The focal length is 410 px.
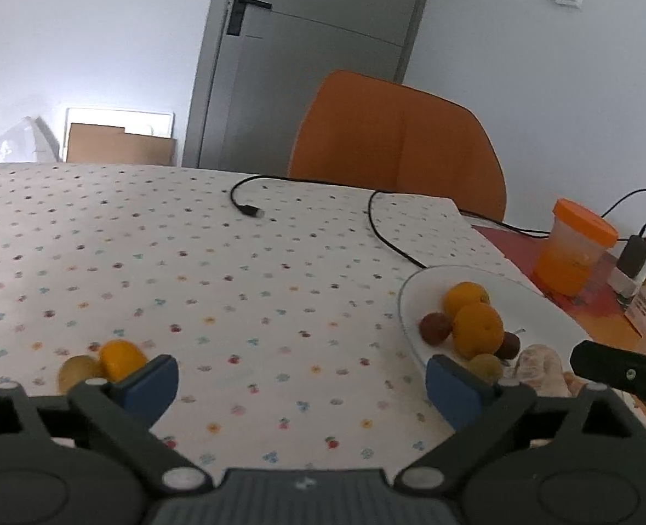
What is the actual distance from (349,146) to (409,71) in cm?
116.8

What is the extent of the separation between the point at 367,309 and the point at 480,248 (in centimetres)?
26.1

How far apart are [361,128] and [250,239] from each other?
1.416 feet

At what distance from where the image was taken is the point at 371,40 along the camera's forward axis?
1544 millimetres

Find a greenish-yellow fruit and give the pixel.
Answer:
(79, 371)

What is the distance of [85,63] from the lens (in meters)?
1.255

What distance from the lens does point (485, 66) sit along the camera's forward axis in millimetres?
1199

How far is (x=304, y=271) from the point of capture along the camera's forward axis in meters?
0.352

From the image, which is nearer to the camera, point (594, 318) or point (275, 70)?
point (594, 318)

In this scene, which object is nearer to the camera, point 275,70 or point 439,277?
point 439,277

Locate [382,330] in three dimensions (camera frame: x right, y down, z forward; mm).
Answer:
(45, 52, 307)

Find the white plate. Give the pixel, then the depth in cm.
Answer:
(522,302), 35.1 cm

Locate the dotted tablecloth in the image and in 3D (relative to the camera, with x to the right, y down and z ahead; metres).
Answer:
(199, 269), at (-0.097, 0.006, 0.313)

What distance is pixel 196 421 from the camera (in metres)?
0.198

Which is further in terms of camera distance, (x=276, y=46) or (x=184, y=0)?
(x=276, y=46)

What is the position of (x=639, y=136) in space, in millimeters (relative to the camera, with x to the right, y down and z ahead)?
(747, -294, 711)

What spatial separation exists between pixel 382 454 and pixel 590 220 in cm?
41.8

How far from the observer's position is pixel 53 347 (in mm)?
203

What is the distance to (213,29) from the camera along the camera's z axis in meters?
1.340

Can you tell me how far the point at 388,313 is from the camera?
328 mm
